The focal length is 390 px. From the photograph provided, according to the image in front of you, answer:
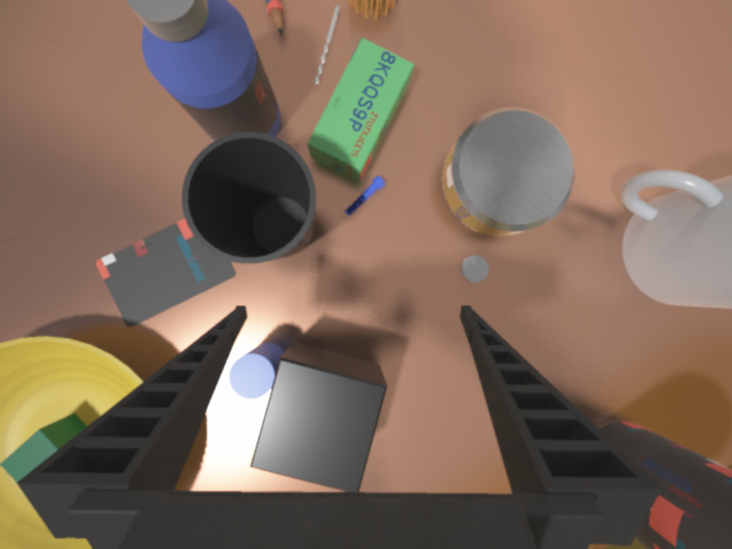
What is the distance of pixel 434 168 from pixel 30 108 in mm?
297

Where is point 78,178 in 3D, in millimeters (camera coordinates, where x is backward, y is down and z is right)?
(-281, -69, -208)

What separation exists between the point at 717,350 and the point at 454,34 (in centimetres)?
31.4

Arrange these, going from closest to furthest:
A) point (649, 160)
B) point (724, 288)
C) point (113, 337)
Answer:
point (724, 288), point (113, 337), point (649, 160)

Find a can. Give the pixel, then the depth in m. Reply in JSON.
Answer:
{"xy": [508, 172], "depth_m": 0.259}

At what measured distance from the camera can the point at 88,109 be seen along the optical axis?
283 mm

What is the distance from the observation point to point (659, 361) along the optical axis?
29.5 cm

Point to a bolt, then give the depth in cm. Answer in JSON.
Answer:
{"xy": [365, 195], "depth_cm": 28.2}

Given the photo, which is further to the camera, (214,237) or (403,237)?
(403,237)

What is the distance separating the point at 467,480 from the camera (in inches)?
11.28

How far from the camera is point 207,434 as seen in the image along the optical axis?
280 mm

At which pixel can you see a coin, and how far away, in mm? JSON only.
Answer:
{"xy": [475, 269], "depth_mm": 289}

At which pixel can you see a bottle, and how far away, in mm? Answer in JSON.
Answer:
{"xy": [208, 64], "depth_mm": 189}

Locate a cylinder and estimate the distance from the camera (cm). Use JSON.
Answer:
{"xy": [255, 371], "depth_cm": 23.7}

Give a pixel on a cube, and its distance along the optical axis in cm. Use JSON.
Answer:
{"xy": [320, 418], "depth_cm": 22.1}

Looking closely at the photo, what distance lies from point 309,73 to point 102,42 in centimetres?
15.2

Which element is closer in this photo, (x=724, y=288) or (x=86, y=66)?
(x=724, y=288)

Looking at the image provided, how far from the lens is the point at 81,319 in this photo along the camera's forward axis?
27.9 centimetres

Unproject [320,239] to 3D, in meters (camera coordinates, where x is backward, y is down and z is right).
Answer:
(-0.287, -0.026, -0.033)

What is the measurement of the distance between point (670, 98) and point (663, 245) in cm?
13.1

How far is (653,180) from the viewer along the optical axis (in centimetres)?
23.7

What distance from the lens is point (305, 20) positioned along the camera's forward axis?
0.292 metres

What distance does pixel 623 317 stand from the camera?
29.5cm
